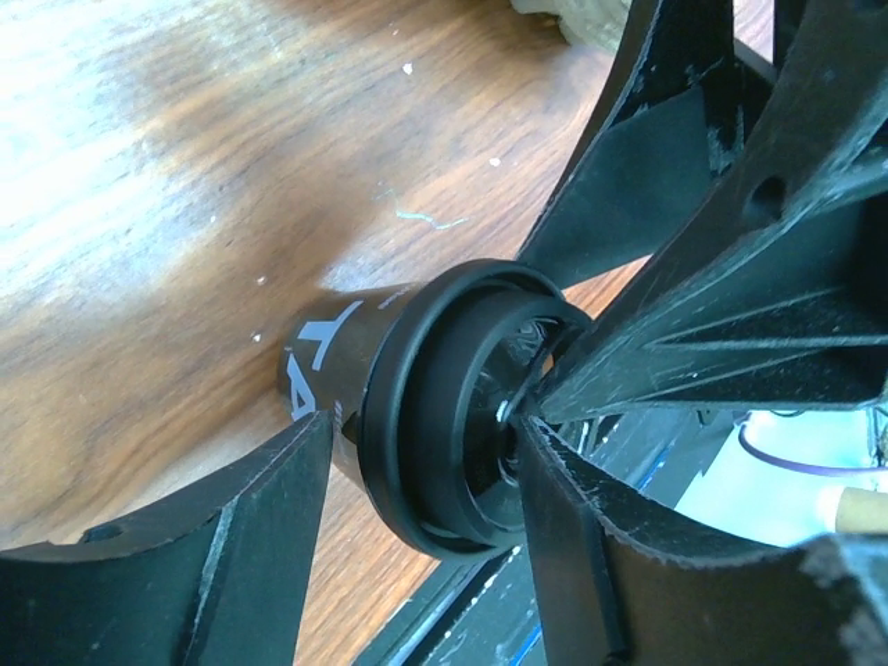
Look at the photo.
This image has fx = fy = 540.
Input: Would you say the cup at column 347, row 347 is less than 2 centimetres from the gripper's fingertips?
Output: no
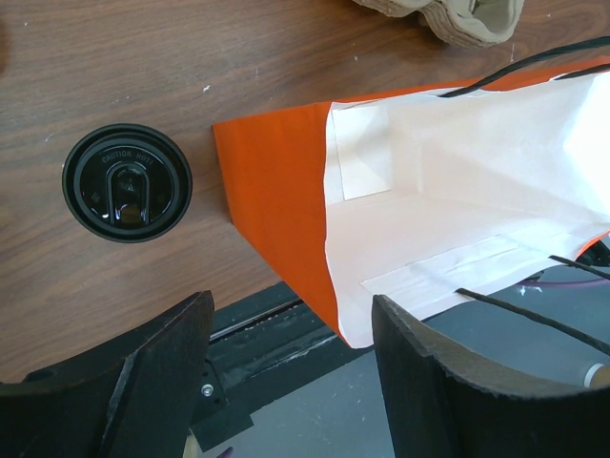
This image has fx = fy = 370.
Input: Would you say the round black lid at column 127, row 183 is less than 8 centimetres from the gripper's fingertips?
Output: no
